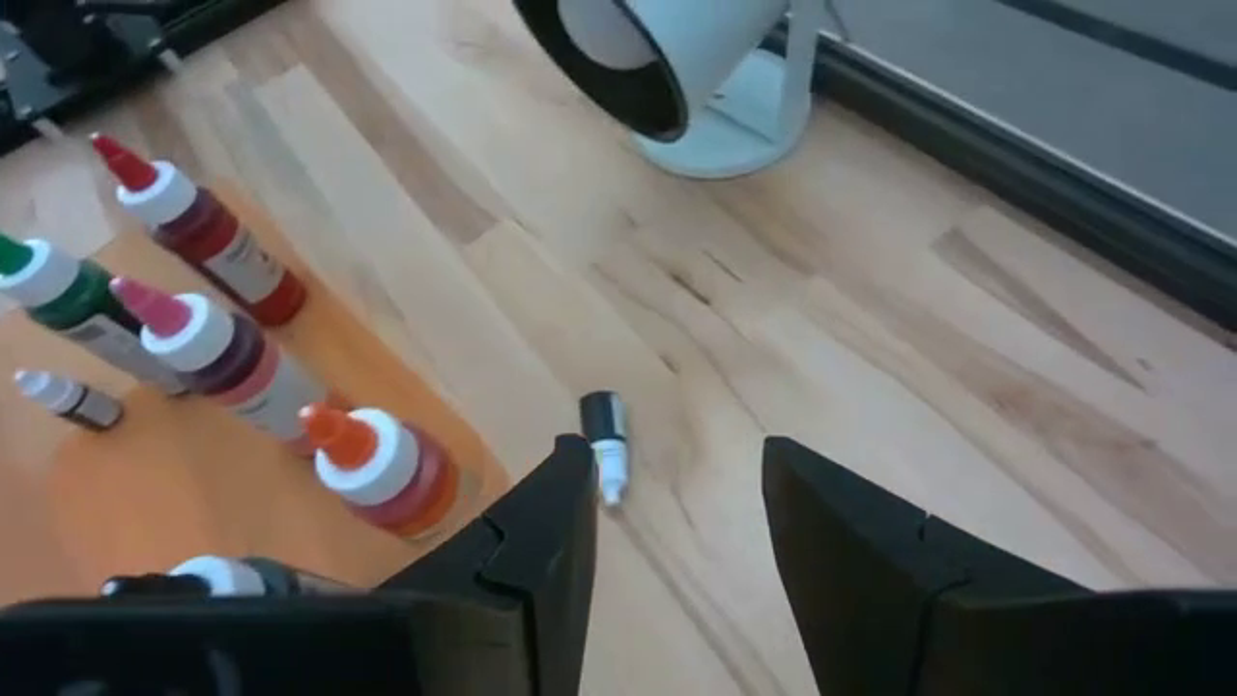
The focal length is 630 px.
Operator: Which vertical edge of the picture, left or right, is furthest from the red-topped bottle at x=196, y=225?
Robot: Right
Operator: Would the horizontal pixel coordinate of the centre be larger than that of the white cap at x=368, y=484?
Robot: Yes
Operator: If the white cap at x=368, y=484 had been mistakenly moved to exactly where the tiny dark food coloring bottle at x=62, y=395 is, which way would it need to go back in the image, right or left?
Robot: Right
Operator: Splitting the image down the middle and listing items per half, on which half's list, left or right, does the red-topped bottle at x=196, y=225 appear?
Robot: Left
